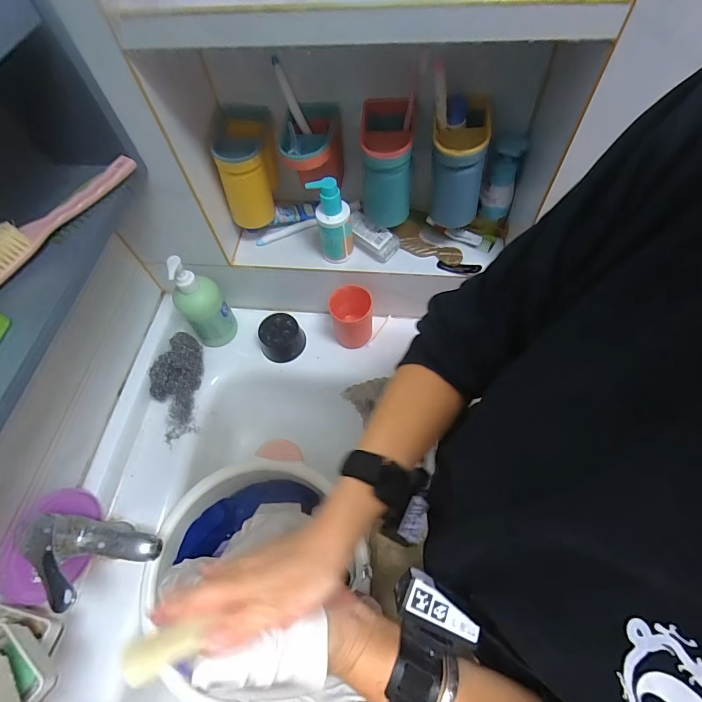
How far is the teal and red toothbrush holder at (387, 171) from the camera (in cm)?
54.6
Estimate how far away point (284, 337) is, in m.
0.639
